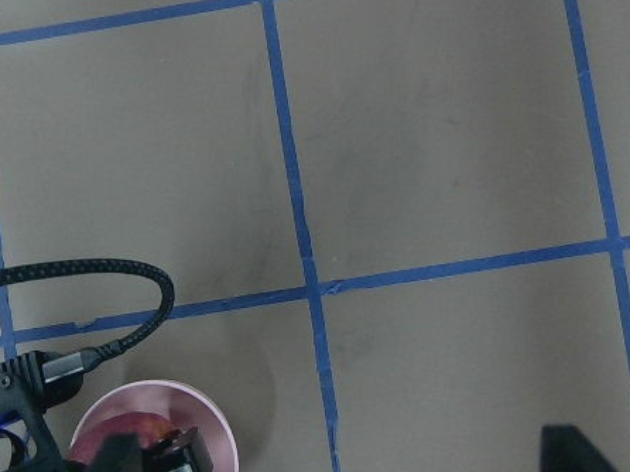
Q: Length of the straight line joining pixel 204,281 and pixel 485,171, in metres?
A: 0.237
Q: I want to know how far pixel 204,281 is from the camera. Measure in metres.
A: 0.516
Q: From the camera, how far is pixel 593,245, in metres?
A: 0.519
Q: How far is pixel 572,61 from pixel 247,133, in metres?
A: 0.261
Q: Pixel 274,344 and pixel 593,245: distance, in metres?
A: 0.260
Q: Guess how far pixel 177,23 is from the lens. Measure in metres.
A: 0.512
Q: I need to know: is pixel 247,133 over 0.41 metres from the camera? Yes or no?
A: yes
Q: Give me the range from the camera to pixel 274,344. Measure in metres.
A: 0.517
